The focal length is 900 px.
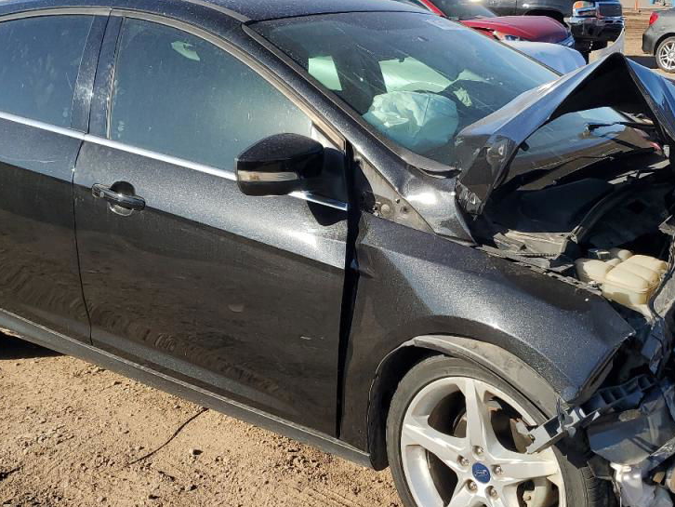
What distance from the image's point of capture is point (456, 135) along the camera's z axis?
3.10 meters

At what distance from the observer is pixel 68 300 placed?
147 inches

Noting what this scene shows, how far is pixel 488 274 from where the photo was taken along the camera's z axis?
8.63 feet

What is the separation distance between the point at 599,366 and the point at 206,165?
1571mm

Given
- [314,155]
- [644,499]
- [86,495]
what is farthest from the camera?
[86,495]

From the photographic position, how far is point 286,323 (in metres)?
3.02

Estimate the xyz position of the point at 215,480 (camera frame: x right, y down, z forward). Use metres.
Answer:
(-0.46, 0.86, 3.41)

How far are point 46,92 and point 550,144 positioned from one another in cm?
206

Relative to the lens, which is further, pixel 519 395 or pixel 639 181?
pixel 639 181

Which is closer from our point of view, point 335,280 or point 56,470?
point 335,280

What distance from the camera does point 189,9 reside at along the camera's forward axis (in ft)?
11.4

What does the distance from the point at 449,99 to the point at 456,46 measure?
0.53 meters

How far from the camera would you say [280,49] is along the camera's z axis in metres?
3.22

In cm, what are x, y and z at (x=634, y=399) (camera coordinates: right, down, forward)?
(81, 40, 239)

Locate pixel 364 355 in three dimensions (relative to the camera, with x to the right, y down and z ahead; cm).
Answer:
(9, 33, 288)

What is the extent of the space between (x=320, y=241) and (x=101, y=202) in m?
0.99

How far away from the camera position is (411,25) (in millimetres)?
3885

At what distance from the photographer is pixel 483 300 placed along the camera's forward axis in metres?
2.59

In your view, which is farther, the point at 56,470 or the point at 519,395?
the point at 56,470

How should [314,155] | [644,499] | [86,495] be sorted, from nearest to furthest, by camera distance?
[644,499] → [314,155] → [86,495]

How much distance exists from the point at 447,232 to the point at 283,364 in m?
0.76

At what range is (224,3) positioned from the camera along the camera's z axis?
353 centimetres

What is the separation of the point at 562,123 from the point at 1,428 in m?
2.65
